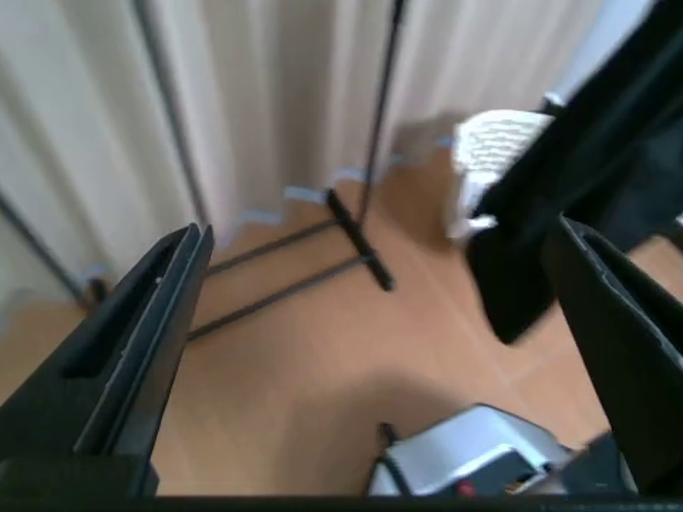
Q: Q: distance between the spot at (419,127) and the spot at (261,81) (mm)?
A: About 658 mm
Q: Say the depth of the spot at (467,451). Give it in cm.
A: About 93.3 cm
